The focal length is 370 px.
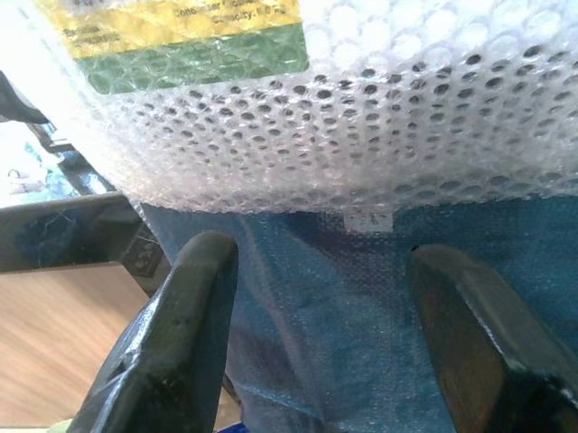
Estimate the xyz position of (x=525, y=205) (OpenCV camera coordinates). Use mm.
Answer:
(99, -3, 156)

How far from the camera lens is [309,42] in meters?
0.113

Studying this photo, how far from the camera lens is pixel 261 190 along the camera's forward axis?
16.9cm

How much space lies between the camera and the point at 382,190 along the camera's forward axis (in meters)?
0.157

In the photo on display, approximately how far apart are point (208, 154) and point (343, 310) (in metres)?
0.129

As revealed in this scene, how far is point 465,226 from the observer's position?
0.552 feet

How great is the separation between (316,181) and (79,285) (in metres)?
0.439

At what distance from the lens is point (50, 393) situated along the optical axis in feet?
2.489

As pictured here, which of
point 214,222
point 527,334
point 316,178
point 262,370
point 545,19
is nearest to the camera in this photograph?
point 527,334

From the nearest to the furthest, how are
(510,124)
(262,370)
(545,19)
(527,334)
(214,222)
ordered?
(527,334), (545,19), (510,124), (214,222), (262,370)

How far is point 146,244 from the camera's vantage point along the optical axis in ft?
1.283

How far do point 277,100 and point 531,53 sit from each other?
3.12 inches

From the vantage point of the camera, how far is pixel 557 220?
16.1 centimetres

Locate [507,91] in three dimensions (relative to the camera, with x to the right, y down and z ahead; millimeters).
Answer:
(68, -39, 116)

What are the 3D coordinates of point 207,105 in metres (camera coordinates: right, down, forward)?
(-0.032, -0.040, 0.138)

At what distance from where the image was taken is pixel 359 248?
0.632ft

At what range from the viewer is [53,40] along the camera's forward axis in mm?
129

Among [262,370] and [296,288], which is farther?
[262,370]

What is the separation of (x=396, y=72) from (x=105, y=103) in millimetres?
113

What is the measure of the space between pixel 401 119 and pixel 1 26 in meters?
0.145

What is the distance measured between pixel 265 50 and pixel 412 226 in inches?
4.08

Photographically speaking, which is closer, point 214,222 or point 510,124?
point 510,124

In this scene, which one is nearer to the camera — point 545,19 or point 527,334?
point 527,334
